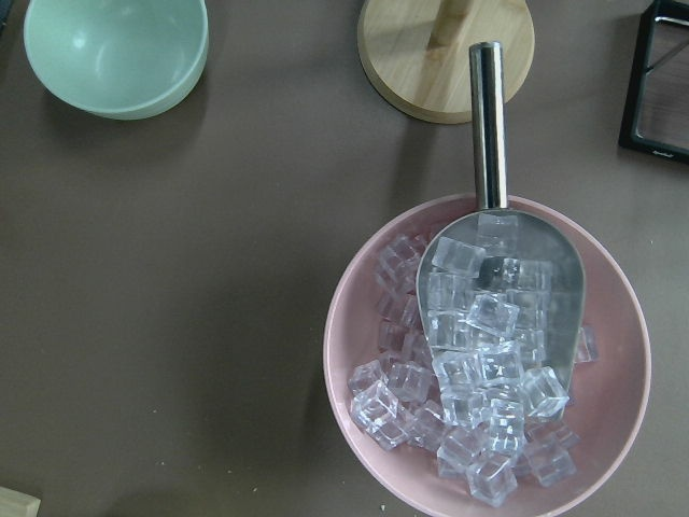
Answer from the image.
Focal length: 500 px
* **pixel column 368, row 117 depth (from camera):** 420 mm
* **nearer the camera, pixel column 509, row 439 or pixel column 60, row 318:** pixel column 509, row 439
* **depth reading for pixel column 394, row 53:** 416 mm
* **pixel column 502, row 134 depth (from camera):** 282 mm
* **estimated depth of pixel column 660, row 489:** 387 mm
* **depth reading for pixel column 572, row 401:** 350 mm
